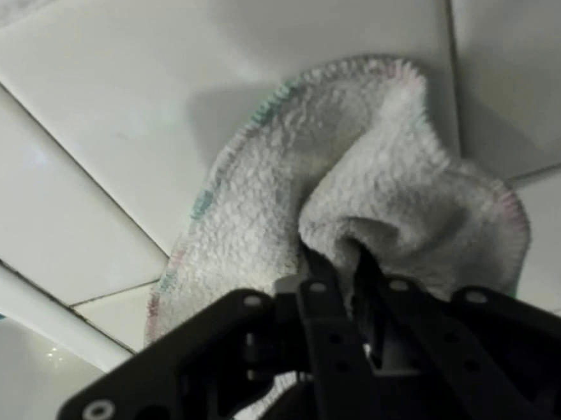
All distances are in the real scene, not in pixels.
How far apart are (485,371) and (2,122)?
0.133 metres

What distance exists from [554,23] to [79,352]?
0.797 feet

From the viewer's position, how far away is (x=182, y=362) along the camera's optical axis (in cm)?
9.5

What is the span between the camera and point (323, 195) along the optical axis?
0.473 feet

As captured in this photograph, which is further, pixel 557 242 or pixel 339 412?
pixel 557 242

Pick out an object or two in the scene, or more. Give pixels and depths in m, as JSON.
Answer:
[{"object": "towel", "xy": [253, 213], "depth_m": 0.150}]

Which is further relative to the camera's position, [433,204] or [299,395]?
[433,204]

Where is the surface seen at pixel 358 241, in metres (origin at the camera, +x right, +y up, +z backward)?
(0.024, -0.010, -0.150)

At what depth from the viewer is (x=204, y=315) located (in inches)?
4.43

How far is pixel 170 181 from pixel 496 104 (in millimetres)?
101

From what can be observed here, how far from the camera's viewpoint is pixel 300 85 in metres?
0.126

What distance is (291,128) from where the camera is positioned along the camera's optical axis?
0.133 metres

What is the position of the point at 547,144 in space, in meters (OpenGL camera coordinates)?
(0.084, 0.021, -0.154)

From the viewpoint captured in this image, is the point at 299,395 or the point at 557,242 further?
the point at 557,242

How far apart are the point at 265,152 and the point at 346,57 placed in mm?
35

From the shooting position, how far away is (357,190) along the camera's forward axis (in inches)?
5.51

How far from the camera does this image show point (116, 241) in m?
0.172

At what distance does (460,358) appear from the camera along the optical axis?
0.093 metres
